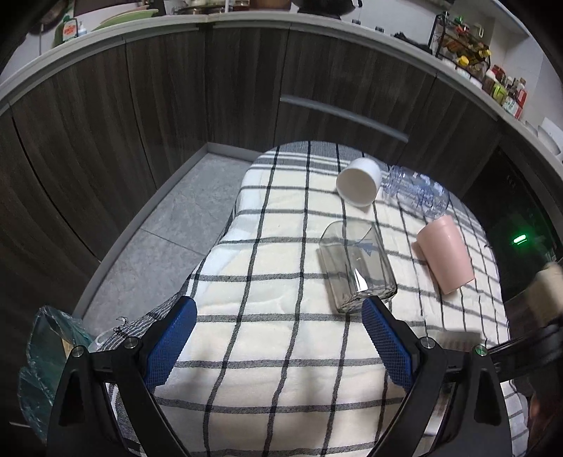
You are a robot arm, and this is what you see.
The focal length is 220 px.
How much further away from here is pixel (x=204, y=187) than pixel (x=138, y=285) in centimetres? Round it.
Approx. 33 cm
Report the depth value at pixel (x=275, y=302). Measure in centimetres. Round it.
Approx. 23 cm
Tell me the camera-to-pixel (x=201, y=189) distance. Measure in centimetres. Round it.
Approx. 101 cm
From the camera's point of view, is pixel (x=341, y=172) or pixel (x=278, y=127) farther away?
Pixel (x=278, y=127)
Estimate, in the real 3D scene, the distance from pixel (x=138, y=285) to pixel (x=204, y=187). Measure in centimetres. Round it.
Approx. 57 cm
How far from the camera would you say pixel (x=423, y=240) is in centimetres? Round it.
Approx. 28 cm
